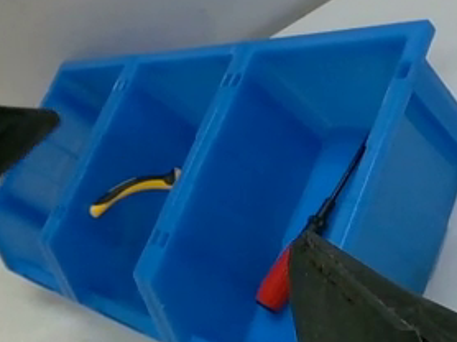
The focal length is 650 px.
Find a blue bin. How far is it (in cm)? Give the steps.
Pixel: (263, 122)
Endpoints: (162, 340), (308, 36)
Size in the image = sqrt((308 - 162)^2 + (340 - 36)^2) = 337 px
Actual size: about 24.1 cm
Depth = focal length * actual size / size in the image = 650 * 24.1 / 337 = 46.5 cm
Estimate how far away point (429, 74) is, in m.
0.39
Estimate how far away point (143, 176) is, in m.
0.59
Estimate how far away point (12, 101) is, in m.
0.79
